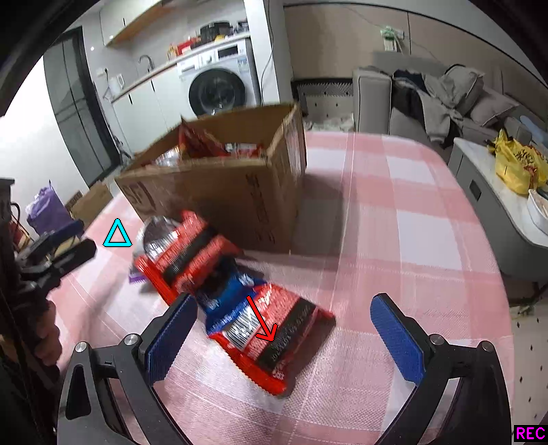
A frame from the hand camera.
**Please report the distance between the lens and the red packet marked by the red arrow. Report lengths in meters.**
0.132

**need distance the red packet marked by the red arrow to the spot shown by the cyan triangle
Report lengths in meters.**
0.339

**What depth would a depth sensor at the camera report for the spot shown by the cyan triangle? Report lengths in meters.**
0.290

